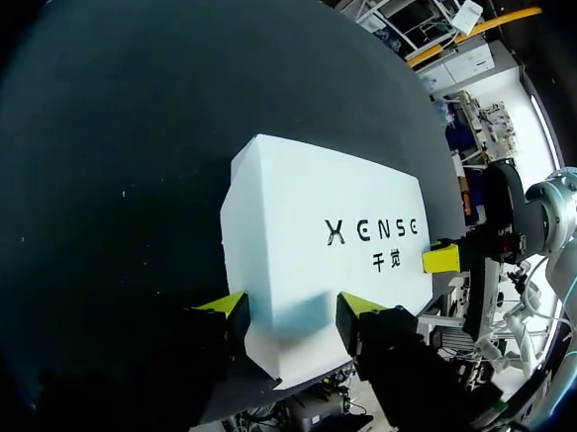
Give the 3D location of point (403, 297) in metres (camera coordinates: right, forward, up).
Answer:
(0.102, 0.155, -0.072)

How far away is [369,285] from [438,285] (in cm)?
28.2

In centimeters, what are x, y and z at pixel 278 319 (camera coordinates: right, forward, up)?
(-0.5, 9.5, -5.2)

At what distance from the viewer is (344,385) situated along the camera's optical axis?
100.6cm

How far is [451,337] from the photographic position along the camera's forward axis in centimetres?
113.4

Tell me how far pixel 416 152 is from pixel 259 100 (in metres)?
0.290

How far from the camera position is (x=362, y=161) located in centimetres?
15.2

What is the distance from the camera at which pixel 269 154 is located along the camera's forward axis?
0.109 meters

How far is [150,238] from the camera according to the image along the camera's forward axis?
4.21 inches

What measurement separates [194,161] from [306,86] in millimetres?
148

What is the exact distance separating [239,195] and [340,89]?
20.7 cm

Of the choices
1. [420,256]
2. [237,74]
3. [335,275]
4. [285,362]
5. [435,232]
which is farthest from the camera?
[435,232]

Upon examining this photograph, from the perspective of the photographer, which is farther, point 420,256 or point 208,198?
point 420,256

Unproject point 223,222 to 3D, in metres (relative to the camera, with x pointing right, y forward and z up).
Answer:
(-0.042, 0.131, -0.004)

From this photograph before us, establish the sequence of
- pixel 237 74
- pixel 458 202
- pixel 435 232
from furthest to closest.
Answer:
pixel 458 202
pixel 435 232
pixel 237 74

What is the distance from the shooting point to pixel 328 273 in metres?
0.114

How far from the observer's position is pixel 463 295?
2.139 metres

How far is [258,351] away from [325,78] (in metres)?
0.280

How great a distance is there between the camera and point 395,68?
386 mm

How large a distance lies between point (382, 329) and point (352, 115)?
9.23 inches

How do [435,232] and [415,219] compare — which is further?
[435,232]

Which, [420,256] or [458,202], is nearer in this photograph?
[420,256]

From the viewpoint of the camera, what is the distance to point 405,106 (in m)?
0.337
